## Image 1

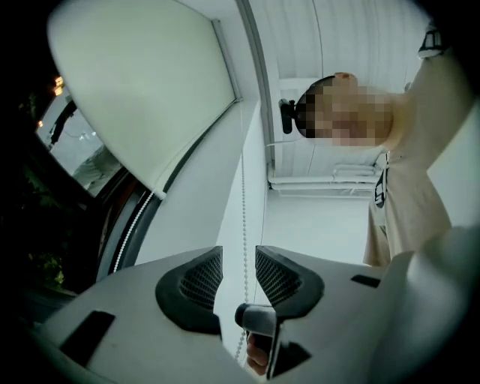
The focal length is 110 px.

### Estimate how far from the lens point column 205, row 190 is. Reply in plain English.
30.1 centimetres from the camera.

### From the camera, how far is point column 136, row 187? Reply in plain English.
That's 26.8 centimetres.

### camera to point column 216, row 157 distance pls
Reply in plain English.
Somewhere near 38.4 centimetres.

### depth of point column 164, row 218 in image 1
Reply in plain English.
Point column 164, row 218 in image 1 sits about 27.7 centimetres away.

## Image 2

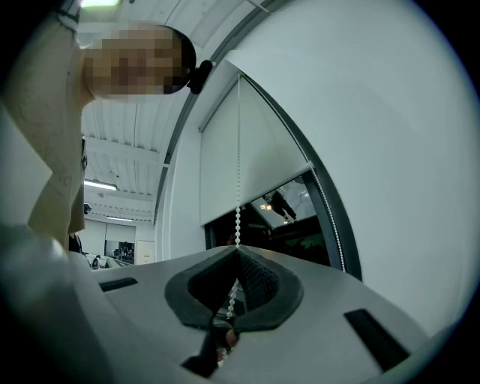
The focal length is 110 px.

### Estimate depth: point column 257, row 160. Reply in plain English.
About 47.2 centimetres.

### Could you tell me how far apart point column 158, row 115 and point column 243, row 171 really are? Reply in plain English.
It comes to 163.1 centimetres.

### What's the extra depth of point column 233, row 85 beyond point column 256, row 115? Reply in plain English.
Close to 31.3 centimetres.

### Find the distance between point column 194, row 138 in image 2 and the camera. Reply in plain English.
It's roughly 114.5 centimetres from the lens.

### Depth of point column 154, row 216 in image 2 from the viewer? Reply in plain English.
It's 415.8 centimetres away.

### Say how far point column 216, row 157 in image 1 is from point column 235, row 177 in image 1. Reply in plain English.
Straight line: 13.2 centimetres.

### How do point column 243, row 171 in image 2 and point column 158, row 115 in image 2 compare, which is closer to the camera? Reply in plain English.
That would be point column 243, row 171 in image 2.

